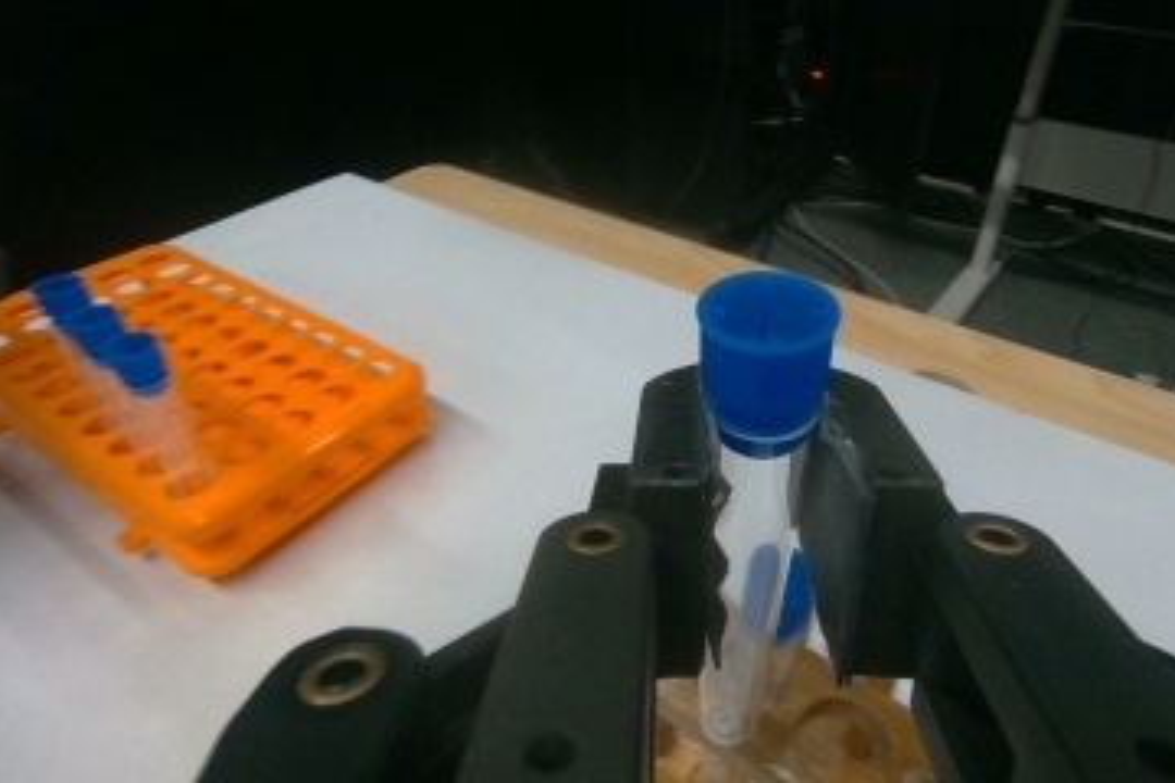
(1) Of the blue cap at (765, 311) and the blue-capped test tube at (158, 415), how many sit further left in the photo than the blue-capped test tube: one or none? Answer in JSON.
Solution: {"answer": "none"}
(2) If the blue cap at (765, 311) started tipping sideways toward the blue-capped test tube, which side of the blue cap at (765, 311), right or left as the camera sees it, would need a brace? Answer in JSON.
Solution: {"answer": "left"}
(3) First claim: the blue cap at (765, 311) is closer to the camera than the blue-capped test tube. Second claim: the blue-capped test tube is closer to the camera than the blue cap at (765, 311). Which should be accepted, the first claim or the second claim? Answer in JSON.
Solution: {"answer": "the first claim"}
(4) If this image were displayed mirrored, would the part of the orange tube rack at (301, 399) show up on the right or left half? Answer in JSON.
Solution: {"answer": "right"}
